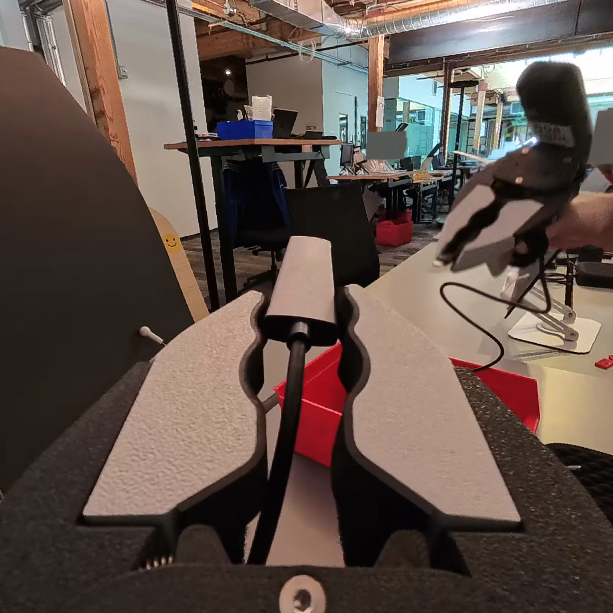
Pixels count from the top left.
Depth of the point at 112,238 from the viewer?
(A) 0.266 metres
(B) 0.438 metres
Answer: (B) 0.438 metres
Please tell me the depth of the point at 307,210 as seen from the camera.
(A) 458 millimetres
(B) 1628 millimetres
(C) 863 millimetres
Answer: (B) 1628 millimetres
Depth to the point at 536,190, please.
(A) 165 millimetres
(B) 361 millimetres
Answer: (B) 361 millimetres
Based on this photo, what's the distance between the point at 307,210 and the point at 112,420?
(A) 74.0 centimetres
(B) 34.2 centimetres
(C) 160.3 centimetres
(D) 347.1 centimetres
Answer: (C) 160.3 centimetres
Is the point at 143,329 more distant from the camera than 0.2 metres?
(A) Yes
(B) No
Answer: (A) Yes
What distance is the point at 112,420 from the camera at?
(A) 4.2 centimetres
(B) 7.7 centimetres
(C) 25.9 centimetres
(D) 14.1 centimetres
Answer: (B) 7.7 centimetres
